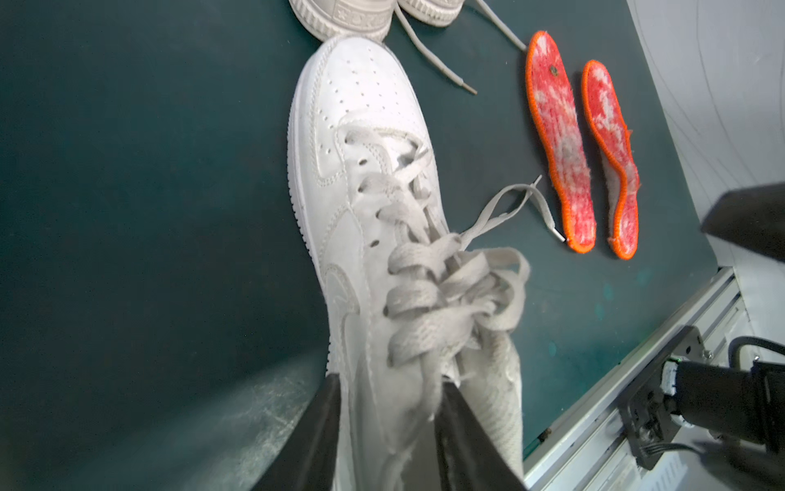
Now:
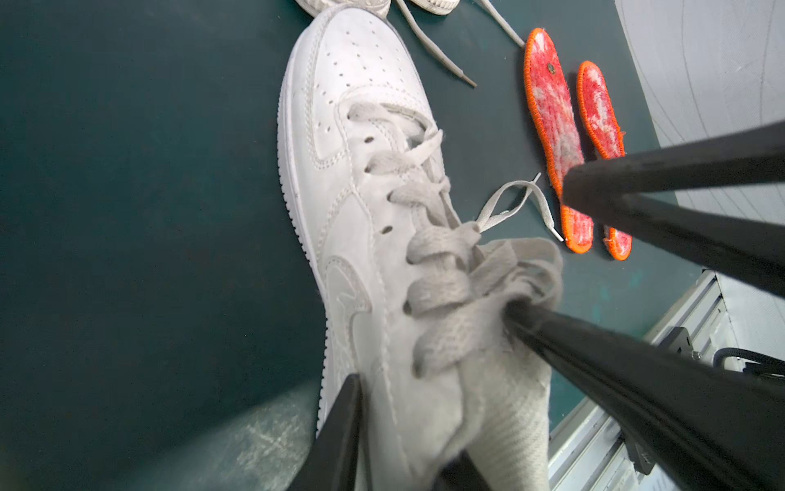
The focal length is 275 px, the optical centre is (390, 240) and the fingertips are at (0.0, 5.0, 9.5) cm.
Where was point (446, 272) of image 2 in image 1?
[416, 282]
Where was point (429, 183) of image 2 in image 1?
[413, 202]
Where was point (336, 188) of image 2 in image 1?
[334, 204]
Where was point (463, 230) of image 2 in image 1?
[439, 244]
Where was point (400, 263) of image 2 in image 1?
[383, 273]
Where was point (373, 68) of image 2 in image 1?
[370, 94]
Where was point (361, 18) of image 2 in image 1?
[361, 47]
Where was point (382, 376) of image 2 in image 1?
[366, 367]
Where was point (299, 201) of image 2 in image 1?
[304, 212]
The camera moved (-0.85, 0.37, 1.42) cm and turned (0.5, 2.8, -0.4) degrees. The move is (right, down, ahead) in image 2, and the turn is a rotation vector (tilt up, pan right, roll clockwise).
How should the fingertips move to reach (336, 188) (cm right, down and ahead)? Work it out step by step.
Match in image 1: (334, 204)
Lens distortion: small, but non-square pixels can throw off triangulation
Estimated depth ≈ 11.4 cm
Right of the camera ≈ -2.2 cm
Down from the camera ≈ -2.0 cm
From the fingertips = (right, down, depth) − fingertips = (-2.2, -2.0, 11.4) − (0.0, 5.0, 9.5) = (-2.2, -7.0, 1.9) cm
Between the fingers? no
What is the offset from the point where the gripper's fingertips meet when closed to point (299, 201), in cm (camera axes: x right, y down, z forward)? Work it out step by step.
Match in image 1: (304, 212)
Lens distortion: small
Corrected for the turn = (304, 212) rotated by (-0.5, -2.8, 0.4) degrees = (289, 213)
Parallax in y = 213 − 201 = 12 px
Pixels from centre = 213 − 240 = -27 px
Depth = (focal length × move down − pixels from centre × move ahead) / parallax = (275 × 0.37 − (-27) × 1.42) / 12 = (101.75 − (-38.34)) / 12 = 140.09 / 12 = 11.7 cm
Right of the camera = (x − centre x) × depth / focal length = (299 − 390) × 11.7 / 275 = -3.9 cm
Down from the camera = (y − centre y) × depth / focal length = (201 − 240) × 11.7 / 275 = -1.7 cm
From the fingertips = (right, down, depth) − fingertips = (-3.9, -1.7, 11.7) − (0.0, 5.0, 9.5) = (-3.9, -6.7, 2.2) cm
Between the fingers? no
